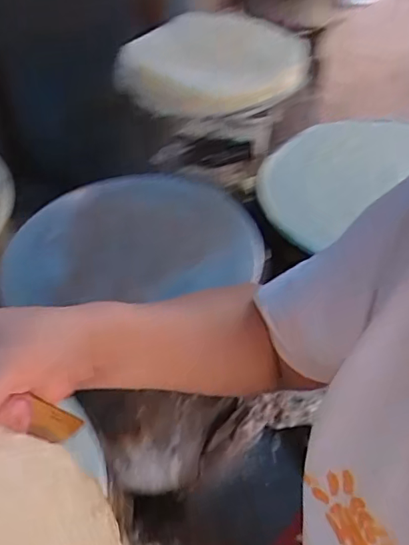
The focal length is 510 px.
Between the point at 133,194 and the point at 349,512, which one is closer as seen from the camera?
the point at 349,512

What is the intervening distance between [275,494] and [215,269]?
966 millimetres

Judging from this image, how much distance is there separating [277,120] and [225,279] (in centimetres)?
165.4

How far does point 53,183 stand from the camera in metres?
2.069

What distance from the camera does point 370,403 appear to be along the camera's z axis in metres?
0.279

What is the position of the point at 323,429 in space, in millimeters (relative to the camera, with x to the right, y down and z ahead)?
(73, 98, 318)

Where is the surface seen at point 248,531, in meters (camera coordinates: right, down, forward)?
(0.123, 0.714, 1.368)

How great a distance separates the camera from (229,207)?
0.825 m

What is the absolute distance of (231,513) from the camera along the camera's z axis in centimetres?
137.4

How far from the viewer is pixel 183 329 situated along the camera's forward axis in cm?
36.2

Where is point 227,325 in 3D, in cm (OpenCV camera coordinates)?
(1.7, 4.0, 38.3)

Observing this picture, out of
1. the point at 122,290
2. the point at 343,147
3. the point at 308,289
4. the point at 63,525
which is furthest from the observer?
the point at 343,147

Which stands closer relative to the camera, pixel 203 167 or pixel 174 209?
pixel 174 209

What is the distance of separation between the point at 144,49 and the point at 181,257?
26.31 inches

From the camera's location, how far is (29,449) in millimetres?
276

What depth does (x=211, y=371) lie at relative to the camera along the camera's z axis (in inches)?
14.74

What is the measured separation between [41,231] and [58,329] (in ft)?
1.924

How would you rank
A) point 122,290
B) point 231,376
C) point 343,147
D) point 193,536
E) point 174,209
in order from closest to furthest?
point 231,376
point 122,290
point 174,209
point 343,147
point 193,536

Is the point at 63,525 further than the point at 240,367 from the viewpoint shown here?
No

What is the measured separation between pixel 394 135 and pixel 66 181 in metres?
1.444

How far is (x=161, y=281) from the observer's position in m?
0.766

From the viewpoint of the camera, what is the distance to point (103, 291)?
0.754 meters

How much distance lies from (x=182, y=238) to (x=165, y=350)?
1.549 ft
